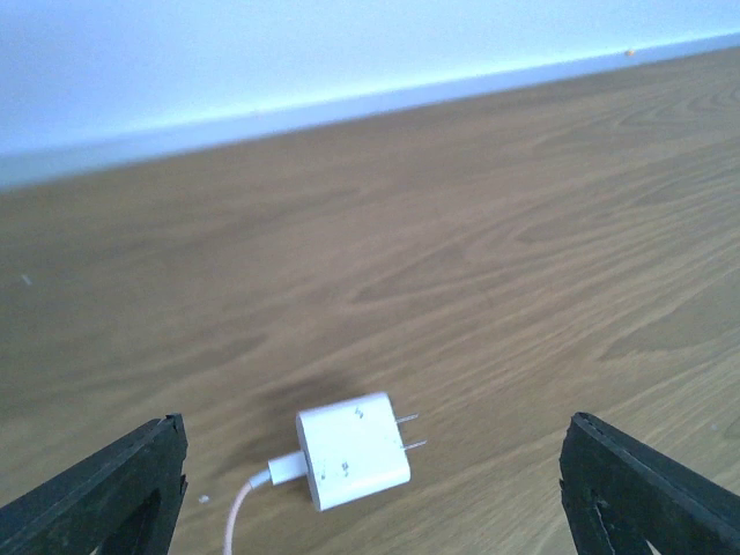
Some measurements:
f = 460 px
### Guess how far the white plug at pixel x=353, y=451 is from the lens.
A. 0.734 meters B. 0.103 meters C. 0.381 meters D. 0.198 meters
D. 0.198 meters

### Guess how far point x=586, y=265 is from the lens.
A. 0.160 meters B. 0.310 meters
B. 0.310 meters

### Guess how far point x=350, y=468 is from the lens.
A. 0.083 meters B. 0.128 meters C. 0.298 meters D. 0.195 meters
D. 0.195 meters

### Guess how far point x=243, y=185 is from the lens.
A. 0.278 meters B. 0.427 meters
A. 0.278 meters

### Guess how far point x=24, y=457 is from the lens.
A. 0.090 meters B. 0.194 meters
B. 0.194 meters

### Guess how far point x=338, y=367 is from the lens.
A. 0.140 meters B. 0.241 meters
B. 0.241 meters

